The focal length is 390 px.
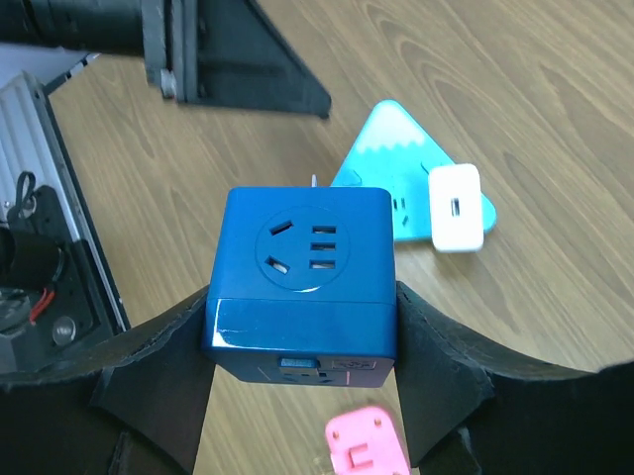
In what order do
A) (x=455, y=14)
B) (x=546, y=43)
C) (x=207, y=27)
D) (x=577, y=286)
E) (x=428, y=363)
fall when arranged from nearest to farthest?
1. (x=428, y=363)
2. (x=207, y=27)
3. (x=577, y=286)
4. (x=546, y=43)
5. (x=455, y=14)

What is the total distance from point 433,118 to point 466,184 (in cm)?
13.7

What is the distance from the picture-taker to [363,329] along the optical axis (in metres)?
0.12

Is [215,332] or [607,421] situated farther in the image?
[215,332]

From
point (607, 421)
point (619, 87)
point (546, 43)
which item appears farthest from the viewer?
point (546, 43)

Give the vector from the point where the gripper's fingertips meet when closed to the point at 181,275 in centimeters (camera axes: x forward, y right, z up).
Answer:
(25.6, -13.7, -1.8)

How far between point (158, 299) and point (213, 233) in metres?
0.09

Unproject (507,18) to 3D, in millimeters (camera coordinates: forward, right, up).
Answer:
(368, 179, 211)

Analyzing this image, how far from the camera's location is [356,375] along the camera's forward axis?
132 millimetres

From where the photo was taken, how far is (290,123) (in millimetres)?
409

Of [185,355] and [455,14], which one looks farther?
[455,14]

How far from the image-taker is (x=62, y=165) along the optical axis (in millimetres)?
486

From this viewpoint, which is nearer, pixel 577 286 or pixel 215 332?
pixel 215 332

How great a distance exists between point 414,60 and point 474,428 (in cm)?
38.6

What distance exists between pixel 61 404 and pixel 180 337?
1.82 inches

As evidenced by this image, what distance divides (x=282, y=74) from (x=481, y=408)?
0.20 m

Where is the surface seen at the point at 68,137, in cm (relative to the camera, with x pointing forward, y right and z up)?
(50.0, -32.3, 13.3)

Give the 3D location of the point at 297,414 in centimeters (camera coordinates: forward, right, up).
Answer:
(34.0, -1.8, -15.2)

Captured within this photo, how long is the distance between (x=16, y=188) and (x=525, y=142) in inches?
23.19

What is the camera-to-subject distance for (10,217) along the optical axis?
484 millimetres

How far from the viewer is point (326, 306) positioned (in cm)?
11.9

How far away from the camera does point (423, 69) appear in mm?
380

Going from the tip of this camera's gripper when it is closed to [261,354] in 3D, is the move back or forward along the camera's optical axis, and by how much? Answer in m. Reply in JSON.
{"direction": "back", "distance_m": 0.033}

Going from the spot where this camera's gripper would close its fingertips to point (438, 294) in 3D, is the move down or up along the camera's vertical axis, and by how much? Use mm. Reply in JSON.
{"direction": "down", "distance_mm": 26}

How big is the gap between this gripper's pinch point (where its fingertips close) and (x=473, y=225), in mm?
149

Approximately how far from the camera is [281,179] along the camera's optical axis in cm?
39.7

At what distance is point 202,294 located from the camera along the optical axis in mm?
131
